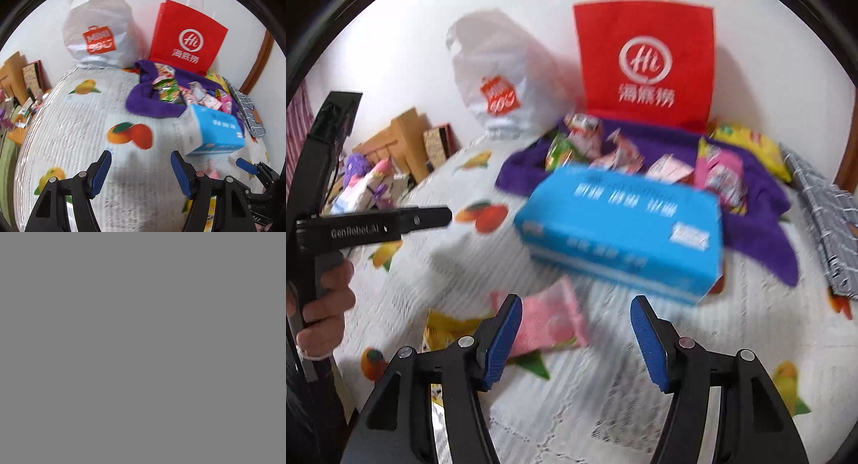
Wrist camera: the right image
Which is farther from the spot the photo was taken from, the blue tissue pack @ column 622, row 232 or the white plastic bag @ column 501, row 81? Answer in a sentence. Comparing the blue tissue pack @ column 622, row 232 with the white plastic bag @ column 501, row 81, the object at greater depth is the white plastic bag.
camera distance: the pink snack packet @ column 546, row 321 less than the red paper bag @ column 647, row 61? Yes.
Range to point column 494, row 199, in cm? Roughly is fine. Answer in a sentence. From the viewpoint of this photo, point column 494, row 199 is 28cm away.
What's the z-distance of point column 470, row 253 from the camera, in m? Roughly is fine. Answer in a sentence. The distance from the camera to point column 470, row 253 is 0.22m.
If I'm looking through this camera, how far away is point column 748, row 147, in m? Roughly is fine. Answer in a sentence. Point column 748, row 147 has a depth from the camera of 0.27m.
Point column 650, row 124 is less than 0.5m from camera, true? Yes.
